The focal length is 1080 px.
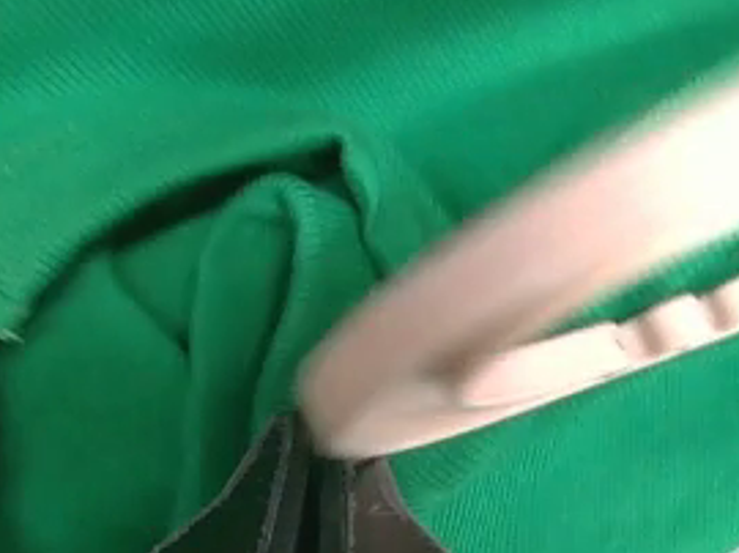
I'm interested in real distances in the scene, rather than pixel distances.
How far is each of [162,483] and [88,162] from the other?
51 mm

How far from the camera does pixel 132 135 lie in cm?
16.3

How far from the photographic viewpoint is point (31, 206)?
0.156m

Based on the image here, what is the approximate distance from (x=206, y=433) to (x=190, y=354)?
1.2 centimetres

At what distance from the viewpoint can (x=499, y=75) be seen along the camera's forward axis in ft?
0.576

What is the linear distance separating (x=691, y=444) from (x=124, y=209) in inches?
3.96

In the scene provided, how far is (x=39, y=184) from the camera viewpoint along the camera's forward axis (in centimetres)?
15.8

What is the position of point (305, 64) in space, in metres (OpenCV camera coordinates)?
(-0.010, -0.033, 0.171)

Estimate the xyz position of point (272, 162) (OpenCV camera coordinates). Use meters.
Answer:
(-0.015, -0.017, 0.164)

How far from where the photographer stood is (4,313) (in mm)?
151

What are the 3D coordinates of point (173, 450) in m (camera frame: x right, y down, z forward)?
(-0.030, 0.027, 0.167)

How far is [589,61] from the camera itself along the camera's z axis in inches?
6.97

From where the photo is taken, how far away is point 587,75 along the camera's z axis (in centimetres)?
17.8

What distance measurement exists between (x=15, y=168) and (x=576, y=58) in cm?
9.0

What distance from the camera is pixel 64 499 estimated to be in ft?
0.539

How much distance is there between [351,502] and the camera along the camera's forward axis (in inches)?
4.25

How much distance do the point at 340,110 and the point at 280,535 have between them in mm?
89

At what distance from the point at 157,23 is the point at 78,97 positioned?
0.055ft
